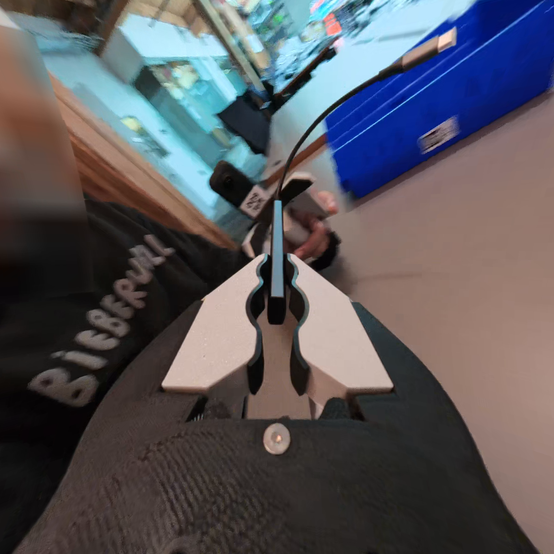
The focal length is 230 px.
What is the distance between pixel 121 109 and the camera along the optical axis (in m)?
3.885

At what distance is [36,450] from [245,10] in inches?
288.46

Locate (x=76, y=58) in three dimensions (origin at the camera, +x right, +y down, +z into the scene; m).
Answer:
(-3.004, -3.271, 3.474)

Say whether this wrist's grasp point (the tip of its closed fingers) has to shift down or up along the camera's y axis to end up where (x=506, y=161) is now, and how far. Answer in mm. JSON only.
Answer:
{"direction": "up", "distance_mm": 126}

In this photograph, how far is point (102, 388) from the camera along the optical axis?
0.916ft

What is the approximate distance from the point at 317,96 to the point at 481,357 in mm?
1274

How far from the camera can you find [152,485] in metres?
0.043

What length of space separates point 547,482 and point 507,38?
423 mm

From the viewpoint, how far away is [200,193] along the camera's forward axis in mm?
4519

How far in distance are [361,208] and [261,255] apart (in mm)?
339

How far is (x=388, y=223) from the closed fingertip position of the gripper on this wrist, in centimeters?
26.1

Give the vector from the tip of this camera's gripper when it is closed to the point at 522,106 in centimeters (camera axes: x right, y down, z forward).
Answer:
(33.2, -21.5, 16.1)

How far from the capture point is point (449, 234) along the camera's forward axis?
10.70 inches

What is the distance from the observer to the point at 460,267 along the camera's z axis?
0.795ft

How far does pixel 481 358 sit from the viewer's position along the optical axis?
19.0 cm

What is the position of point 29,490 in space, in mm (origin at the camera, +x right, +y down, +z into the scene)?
(-229, 198, 215)

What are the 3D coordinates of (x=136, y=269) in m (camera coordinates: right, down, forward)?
(-0.236, -0.013, 0.390)

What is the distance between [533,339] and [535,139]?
254 millimetres

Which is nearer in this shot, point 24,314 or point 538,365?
point 538,365

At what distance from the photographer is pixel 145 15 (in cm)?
444.8

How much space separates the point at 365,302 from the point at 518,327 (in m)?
0.133

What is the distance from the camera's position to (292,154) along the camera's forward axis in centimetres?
25.4

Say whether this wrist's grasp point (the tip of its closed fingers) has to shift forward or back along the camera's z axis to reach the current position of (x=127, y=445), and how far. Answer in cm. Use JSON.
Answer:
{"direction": "back", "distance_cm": 10.1}

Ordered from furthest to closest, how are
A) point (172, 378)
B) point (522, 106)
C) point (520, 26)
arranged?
1. point (522, 106)
2. point (520, 26)
3. point (172, 378)

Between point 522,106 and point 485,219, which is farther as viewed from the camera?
point 522,106

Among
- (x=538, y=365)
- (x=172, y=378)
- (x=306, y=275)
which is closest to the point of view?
(x=172, y=378)
